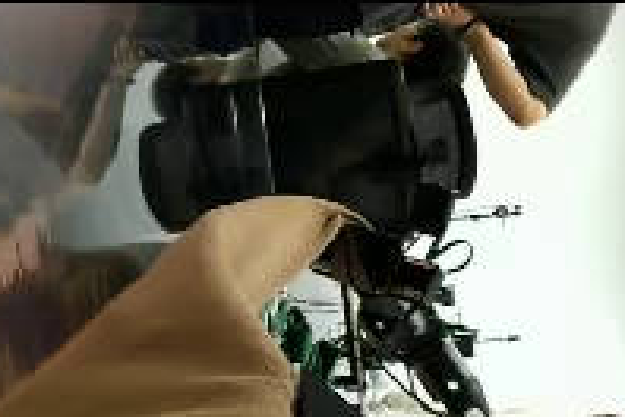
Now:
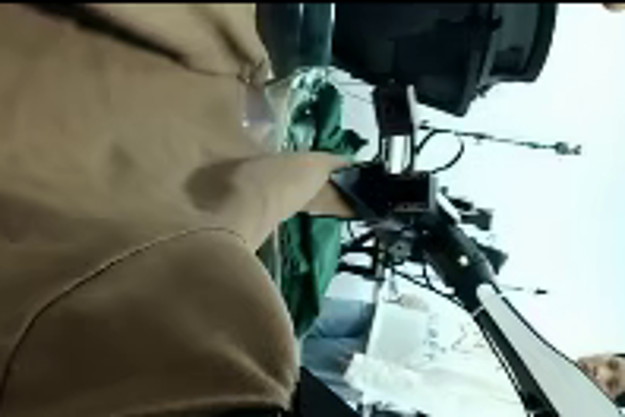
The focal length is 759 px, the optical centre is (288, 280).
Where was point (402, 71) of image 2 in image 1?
hidden
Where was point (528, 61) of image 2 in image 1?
[459, 182]
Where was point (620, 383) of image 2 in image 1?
out of view
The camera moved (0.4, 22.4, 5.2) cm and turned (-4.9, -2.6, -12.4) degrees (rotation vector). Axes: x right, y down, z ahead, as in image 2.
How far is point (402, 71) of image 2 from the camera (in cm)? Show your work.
Same point in image 1: hidden, so can't triangulate
Depth ≈ 200.1 cm
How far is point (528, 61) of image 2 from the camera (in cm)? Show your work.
Same point in image 1: (459, 182)
Lens distortion: small
With the camera's turn undone = (459, 182) rotated by (4.9, 2.6, 12.4) degrees = (522, 158)
Disparity in y = 158 − 61 = 97 px
Pixels from centre = 158 − 280 = -122 px
Depth = (focal length × move down − pixels from centre × move ahead) ÷ disparity = (759 × 22.4 − (-122) × 5.2) ÷ 97 = (17001.6 − (-634.4)) ÷ 97 = 17636 ÷ 97 = 181.8 cm
